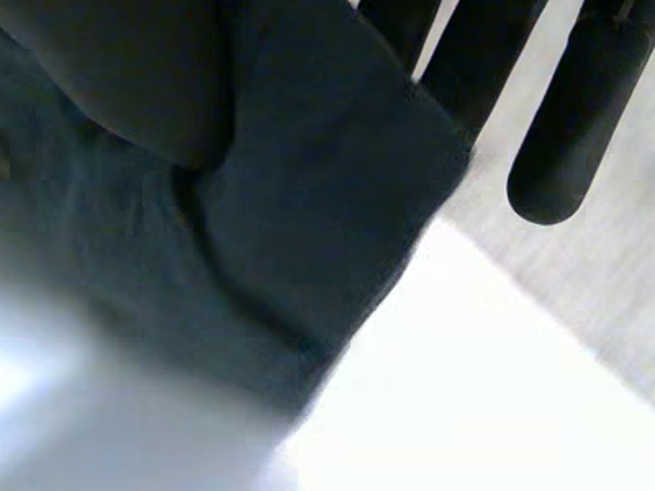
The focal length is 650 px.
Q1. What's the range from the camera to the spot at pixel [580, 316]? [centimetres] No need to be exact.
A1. 56

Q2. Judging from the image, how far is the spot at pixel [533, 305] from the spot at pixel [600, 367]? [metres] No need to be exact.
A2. 0.08

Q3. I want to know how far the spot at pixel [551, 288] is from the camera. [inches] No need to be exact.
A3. 22

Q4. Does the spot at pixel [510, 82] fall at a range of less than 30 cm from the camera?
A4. no

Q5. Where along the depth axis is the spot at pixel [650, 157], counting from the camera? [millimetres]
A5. 507

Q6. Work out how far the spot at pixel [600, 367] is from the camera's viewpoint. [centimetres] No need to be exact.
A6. 56

